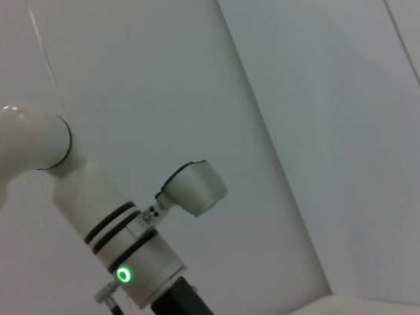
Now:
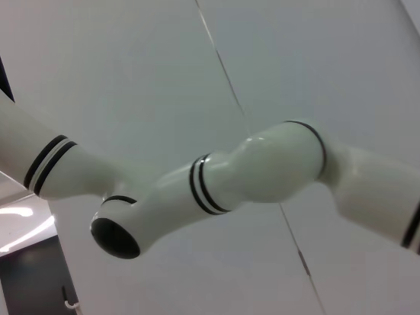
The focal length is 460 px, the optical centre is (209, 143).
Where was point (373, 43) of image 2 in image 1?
[202, 66]
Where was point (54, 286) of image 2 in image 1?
out of view
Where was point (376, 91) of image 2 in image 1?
[201, 112]
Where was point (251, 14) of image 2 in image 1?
[84, 21]
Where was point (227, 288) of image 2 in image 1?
[36, 308]
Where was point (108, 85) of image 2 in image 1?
out of view
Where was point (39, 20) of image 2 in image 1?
out of view
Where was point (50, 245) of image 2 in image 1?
out of view
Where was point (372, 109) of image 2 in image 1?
[196, 128]
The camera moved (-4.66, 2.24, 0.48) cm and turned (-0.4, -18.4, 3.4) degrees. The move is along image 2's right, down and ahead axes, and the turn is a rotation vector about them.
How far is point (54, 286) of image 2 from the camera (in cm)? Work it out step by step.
Match in image 1: out of view, so can't triangulate
Depth by eye ≈ 346.3 cm
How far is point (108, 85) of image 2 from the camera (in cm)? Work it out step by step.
Match in image 1: out of view, so can't triangulate
Depth by eye ≈ 97.2 cm
